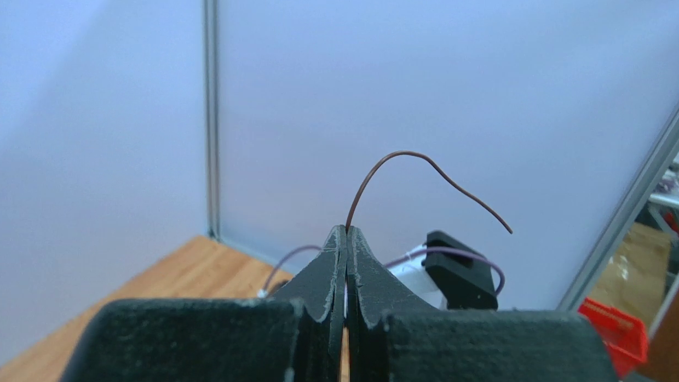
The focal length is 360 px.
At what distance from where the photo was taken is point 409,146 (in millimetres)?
828

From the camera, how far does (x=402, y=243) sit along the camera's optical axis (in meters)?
0.94

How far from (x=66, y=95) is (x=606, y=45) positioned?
0.98 m

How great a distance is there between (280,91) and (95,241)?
1.827 feet

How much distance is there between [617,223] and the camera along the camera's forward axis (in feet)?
2.29

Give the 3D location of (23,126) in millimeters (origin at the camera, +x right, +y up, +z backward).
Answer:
(-538, 110, -615)

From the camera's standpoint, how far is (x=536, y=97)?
0.69m

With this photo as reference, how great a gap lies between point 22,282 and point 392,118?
821 millimetres

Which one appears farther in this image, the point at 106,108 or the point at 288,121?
the point at 288,121

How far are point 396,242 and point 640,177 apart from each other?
1.761ft

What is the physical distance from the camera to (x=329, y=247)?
0.12 meters

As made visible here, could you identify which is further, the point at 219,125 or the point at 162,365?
the point at 219,125

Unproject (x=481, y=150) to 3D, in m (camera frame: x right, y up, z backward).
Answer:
(0.310, 0.089, -0.767)

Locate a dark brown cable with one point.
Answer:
(409, 153)

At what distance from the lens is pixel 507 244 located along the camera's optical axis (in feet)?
2.71

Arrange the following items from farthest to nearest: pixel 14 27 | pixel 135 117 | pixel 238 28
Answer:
pixel 238 28 > pixel 135 117 > pixel 14 27

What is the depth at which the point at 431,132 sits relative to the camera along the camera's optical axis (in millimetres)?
796

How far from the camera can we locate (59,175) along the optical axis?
0.70m
